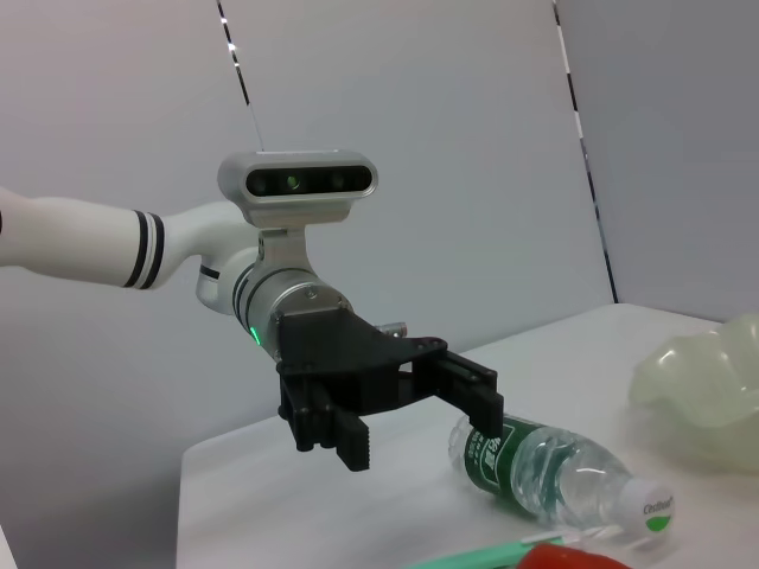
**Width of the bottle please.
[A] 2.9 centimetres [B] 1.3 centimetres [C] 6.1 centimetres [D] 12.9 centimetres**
C

